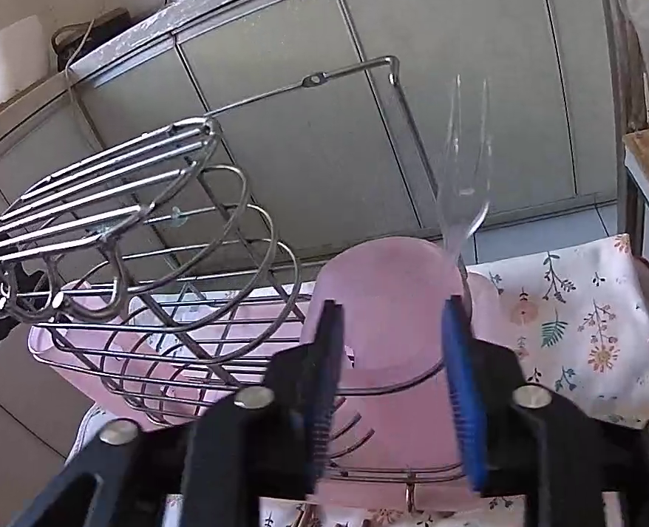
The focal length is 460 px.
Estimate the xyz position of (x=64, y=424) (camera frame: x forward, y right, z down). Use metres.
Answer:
(0.929, -0.637, 0.408)

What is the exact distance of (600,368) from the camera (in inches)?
9.81

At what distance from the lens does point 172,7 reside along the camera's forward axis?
842 millimetres

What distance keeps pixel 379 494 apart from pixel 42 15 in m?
2.030

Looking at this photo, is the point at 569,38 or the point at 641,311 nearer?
the point at 641,311

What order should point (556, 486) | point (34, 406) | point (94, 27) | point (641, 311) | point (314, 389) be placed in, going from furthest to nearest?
point (94, 27)
point (34, 406)
point (641, 311)
point (314, 389)
point (556, 486)

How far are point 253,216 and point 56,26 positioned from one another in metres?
1.304

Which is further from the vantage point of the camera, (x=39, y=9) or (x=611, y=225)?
(x=39, y=9)

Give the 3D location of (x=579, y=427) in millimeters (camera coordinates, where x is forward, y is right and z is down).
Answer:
(70, 44, 32)

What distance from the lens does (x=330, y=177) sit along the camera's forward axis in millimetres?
1077

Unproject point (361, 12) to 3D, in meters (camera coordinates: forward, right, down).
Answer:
(0.787, 0.062, -0.483)

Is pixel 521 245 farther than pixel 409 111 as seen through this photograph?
Yes

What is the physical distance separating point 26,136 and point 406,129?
91.9 cm

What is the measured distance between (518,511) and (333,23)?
0.866m

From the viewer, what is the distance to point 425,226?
111.7cm

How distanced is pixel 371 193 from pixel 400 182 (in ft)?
0.256

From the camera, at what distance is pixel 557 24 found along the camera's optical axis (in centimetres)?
70.4

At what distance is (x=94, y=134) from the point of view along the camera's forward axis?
1.130 m

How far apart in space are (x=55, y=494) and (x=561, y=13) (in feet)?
3.108

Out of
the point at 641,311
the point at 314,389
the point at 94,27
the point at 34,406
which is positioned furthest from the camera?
the point at 94,27

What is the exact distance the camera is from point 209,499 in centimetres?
6.3

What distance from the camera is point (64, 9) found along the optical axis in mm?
1443

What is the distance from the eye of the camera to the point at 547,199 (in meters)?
0.991
